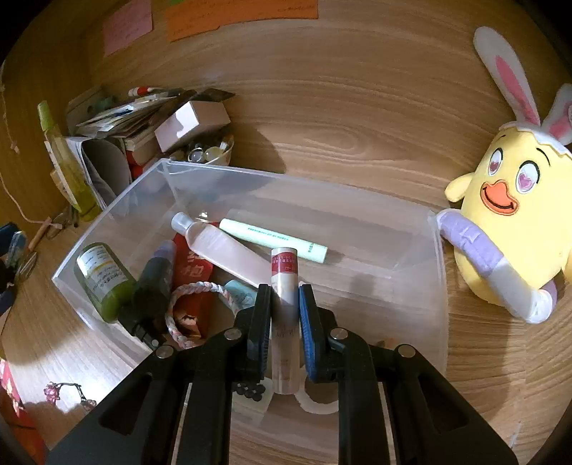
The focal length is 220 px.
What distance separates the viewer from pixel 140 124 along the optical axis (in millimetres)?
203

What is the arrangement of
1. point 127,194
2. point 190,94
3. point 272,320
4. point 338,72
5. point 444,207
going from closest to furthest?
1. point 272,320
2. point 127,194
3. point 338,72
4. point 190,94
5. point 444,207

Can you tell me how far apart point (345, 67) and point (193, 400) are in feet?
0.909

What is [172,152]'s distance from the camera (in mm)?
246

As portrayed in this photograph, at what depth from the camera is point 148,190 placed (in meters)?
0.188

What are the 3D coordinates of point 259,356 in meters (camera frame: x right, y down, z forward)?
(-0.008, 0.042, 0.071)

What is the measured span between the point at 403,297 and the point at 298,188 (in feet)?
0.402

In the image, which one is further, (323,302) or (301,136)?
(301,136)

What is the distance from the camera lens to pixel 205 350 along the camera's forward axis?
0.219 feet

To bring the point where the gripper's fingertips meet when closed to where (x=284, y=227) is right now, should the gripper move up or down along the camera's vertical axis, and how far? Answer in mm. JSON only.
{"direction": "up", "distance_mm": 46}

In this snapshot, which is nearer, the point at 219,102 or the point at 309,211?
the point at 309,211

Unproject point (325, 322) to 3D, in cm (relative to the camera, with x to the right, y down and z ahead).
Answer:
(1.9, 3.6, 8.9)

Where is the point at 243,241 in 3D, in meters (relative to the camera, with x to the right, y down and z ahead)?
(-0.037, 0.004, 0.214)

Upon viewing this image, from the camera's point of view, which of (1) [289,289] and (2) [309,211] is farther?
(2) [309,211]

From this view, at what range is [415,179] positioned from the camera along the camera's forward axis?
0.240m

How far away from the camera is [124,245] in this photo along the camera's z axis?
0.567 ft

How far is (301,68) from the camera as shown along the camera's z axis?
0.192 m

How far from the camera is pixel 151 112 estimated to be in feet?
0.677

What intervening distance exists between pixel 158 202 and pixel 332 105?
8.65 inches

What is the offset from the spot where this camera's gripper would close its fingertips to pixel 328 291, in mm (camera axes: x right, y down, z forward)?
(39, 10, 54)

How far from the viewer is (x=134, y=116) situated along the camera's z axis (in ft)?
0.609

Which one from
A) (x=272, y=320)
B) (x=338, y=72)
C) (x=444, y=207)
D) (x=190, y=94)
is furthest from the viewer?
(x=444, y=207)

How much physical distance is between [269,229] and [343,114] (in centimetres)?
15.7

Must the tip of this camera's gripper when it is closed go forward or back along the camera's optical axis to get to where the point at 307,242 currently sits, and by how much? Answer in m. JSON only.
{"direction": "forward", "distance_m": 0.064}

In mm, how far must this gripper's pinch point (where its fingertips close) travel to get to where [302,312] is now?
33

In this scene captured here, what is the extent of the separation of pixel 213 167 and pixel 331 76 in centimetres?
16.2

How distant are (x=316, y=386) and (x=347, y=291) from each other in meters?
0.092
